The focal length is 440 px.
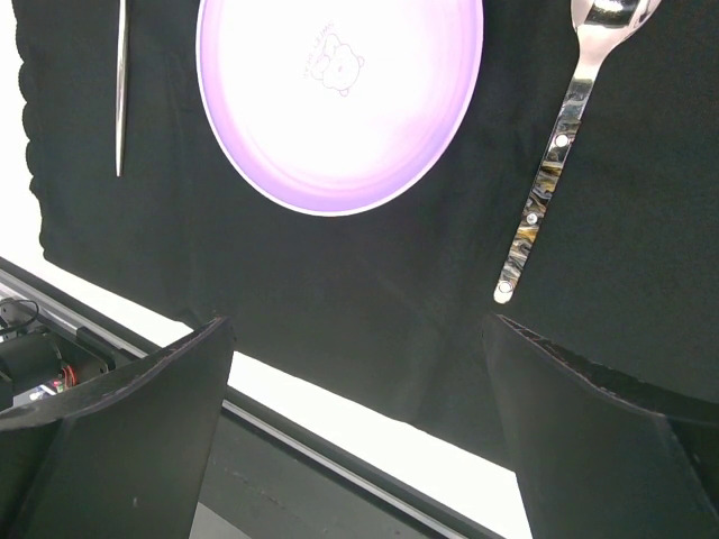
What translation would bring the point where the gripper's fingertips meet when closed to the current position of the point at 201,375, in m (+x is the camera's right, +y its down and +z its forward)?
(-0.043, 0.010, -0.028)

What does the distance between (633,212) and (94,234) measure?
0.473 meters

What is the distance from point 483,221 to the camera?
0.911 ft

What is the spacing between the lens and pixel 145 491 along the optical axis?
90mm

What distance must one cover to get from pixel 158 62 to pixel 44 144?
0.190 metres

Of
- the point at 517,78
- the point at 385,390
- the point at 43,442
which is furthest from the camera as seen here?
the point at 385,390

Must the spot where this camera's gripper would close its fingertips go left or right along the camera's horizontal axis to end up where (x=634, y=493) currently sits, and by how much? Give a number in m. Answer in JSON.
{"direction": "right", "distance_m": 0.044}

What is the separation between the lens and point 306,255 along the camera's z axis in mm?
342

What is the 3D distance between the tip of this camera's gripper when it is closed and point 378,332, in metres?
0.184

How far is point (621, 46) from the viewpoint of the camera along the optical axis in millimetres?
225

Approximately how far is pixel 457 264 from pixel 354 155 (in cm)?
10.2

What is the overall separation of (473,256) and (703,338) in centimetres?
13.5

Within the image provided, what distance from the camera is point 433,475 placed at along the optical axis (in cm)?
35.1

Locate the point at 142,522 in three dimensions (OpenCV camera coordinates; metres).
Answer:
(-0.045, 0.050, 0.088)

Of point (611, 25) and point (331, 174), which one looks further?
point (331, 174)

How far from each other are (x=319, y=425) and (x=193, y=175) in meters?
0.242

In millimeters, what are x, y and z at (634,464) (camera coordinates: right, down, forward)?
(43, 30, 68)

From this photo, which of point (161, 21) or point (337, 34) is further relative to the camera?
point (161, 21)

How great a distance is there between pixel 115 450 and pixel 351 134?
10.04 inches

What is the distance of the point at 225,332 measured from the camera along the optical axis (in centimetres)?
14.3

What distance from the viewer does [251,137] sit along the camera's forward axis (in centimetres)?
32.4

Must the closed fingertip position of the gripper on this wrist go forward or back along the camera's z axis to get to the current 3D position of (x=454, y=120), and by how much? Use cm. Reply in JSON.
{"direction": "forward", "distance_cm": 9.8}

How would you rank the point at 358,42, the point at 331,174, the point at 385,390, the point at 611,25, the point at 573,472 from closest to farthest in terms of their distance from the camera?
1. the point at 573,472
2. the point at 611,25
3. the point at 358,42
4. the point at 331,174
5. the point at 385,390

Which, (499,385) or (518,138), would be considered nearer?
(499,385)

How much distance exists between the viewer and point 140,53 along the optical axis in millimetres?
363

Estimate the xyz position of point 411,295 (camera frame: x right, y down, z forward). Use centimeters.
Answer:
(3.6, 1.4, 31.2)

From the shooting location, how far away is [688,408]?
0.070 m
